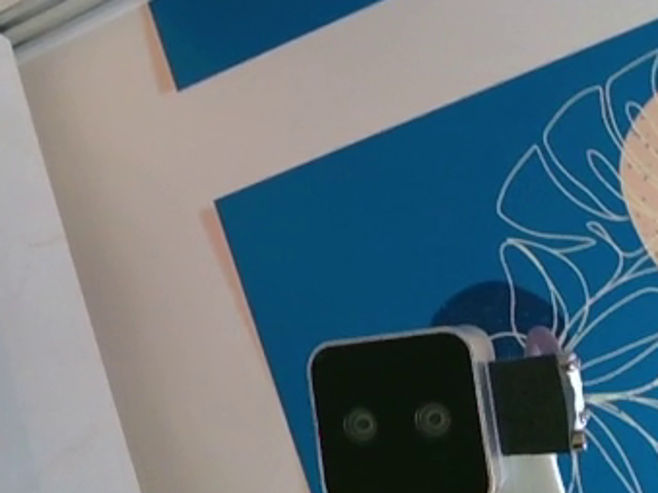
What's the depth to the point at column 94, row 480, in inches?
Somewhere near 21.9 in.
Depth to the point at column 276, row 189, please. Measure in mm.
688 mm from the camera.
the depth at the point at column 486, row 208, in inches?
Estimated at 25.8 in.
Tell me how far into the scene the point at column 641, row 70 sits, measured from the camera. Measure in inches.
Maybe 25.5 in.
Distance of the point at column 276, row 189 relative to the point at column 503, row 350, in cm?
It's about 23.9 cm.
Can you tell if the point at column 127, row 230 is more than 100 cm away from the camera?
nope
